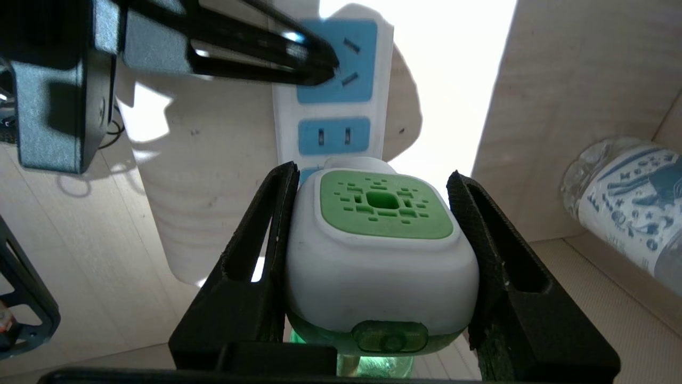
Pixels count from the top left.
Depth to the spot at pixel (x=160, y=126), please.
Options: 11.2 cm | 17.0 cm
17.0 cm
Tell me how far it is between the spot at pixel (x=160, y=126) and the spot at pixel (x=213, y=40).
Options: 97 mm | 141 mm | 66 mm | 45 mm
66 mm
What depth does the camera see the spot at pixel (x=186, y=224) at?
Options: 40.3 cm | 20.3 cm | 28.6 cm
20.3 cm
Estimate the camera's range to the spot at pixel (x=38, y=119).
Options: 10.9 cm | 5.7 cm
10.9 cm
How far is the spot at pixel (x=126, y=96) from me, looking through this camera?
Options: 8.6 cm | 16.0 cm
16.0 cm
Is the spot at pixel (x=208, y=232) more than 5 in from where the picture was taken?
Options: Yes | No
Yes
